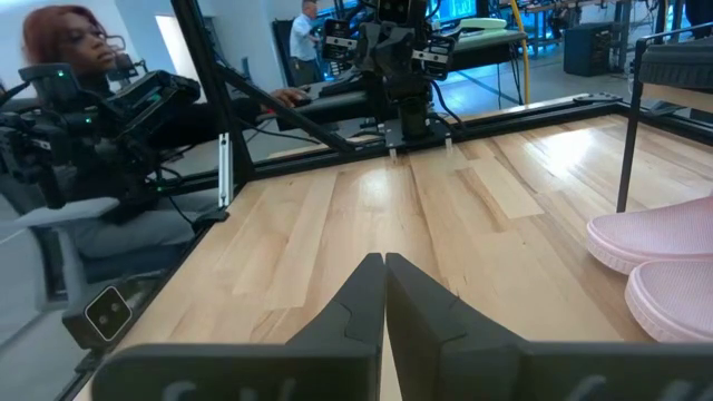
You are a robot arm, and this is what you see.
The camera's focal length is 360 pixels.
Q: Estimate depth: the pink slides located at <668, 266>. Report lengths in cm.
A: 26.5
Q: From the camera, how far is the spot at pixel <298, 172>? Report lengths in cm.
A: 74.3
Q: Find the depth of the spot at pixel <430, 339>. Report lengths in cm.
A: 6.4
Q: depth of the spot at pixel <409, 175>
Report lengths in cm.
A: 60.4
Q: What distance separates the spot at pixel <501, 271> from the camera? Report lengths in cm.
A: 34.5
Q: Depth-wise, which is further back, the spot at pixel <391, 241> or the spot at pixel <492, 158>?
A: spot at pixel <492, 158>
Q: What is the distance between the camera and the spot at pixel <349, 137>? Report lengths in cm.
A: 84.0
